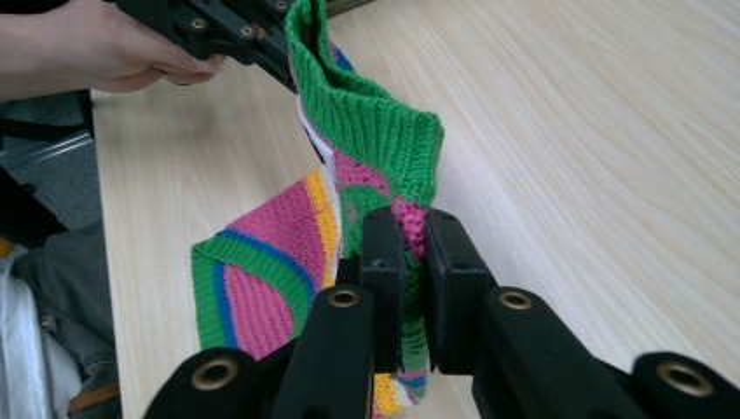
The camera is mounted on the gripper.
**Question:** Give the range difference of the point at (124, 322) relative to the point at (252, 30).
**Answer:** ~6.6 centimetres

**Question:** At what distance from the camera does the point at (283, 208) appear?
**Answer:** ~27.2 centimetres

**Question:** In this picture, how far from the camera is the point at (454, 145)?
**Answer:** ~28.6 centimetres

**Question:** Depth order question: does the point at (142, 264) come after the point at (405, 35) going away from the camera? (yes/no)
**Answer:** No

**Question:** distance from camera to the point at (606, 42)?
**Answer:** ~31.2 centimetres

